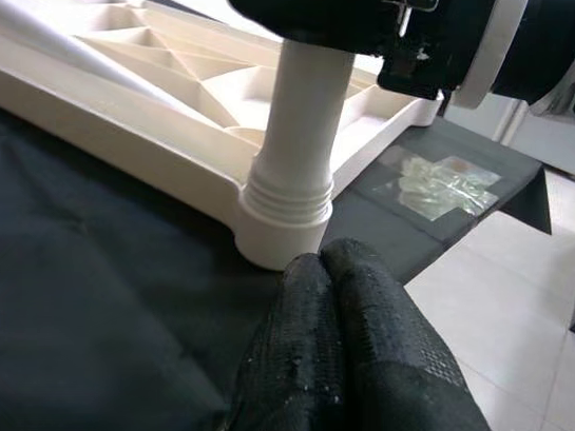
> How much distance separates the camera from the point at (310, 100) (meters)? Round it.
0.19 m
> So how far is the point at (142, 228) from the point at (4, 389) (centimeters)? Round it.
12 cm
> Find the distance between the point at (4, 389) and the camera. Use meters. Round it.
0.18 m
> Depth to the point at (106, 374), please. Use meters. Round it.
0.19 m
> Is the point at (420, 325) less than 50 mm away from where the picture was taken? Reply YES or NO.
NO
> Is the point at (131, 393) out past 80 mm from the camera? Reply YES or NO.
YES
